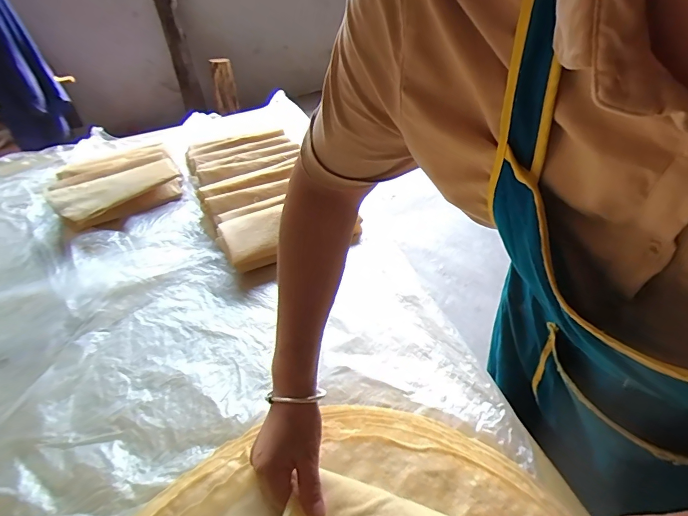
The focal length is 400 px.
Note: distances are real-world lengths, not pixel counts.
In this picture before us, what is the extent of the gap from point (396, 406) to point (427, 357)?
0.287ft

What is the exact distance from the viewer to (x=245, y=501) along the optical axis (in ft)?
1.428

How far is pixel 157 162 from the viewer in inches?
39.89

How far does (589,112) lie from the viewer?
191mm

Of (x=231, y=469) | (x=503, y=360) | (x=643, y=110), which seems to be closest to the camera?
(x=643, y=110)

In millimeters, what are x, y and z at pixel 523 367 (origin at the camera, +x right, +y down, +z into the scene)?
(230, 140, 514)

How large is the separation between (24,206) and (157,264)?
520 mm

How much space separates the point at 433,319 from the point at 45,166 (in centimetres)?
123.3

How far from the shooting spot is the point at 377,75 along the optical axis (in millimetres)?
277

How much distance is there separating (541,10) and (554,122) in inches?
2.10

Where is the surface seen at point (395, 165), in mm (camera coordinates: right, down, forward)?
(48, -86, 373)

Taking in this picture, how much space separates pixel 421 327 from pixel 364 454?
21.8 cm

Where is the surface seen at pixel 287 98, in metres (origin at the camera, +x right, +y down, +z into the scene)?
(-0.202, -0.569, 1.429)

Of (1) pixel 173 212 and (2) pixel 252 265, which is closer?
(2) pixel 252 265

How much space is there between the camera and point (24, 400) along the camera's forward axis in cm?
55.7

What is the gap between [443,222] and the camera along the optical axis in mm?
1959

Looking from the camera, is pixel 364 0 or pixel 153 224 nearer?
pixel 364 0

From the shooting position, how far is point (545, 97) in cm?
20.6

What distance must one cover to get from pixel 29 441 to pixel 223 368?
25.4 cm

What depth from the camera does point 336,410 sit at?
52.6 cm

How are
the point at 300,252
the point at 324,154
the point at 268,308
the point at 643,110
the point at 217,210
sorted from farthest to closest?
the point at 217,210
the point at 268,308
the point at 300,252
the point at 324,154
the point at 643,110

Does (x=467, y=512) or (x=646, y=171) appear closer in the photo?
(x=646, y=171)

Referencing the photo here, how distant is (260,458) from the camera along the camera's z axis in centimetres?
38.9
